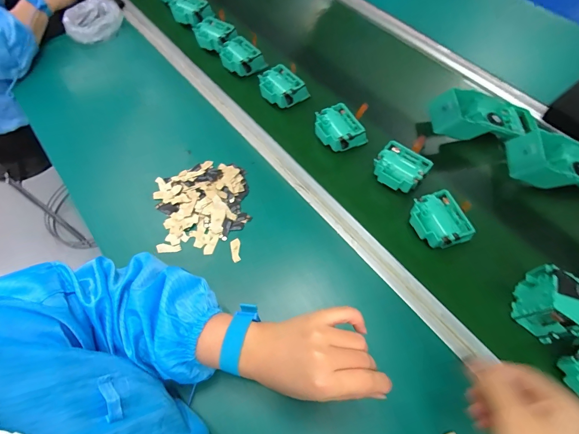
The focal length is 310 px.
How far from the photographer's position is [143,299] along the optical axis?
1.023 feet

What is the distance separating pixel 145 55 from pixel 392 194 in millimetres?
628

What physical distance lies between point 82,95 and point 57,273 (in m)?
0.63

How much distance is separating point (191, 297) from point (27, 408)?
0.524 feet

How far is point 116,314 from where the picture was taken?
318mm

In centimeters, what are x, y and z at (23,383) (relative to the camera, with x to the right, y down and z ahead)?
(-19.6, 12.2, 21.4)

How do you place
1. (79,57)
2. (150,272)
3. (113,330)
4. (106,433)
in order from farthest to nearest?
(79,57), (150,272), (113,330), (106,433)

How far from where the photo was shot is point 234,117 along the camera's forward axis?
60.2 cm

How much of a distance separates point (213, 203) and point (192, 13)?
1.651ft

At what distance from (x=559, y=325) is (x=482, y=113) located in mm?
370

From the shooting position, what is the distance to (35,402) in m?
0.21

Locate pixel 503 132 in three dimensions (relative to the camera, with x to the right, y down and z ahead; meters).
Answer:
(0.355, -0.139, 0.544)

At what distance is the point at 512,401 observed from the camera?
242mm

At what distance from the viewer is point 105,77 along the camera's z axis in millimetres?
739

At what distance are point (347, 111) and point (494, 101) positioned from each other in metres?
0.27

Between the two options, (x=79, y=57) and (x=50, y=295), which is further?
(x=79, y=57)

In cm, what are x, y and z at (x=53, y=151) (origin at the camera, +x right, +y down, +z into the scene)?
(-64.3, -17.7, 82.4)

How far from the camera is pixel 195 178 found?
517mm

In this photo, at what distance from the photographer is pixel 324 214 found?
49.6cm

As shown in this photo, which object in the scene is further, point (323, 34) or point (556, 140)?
point (323, 34)

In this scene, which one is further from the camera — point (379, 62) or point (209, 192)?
point (379, 62)

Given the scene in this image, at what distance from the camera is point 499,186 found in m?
0.53

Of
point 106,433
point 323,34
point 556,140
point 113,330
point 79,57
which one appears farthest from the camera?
point 323,34
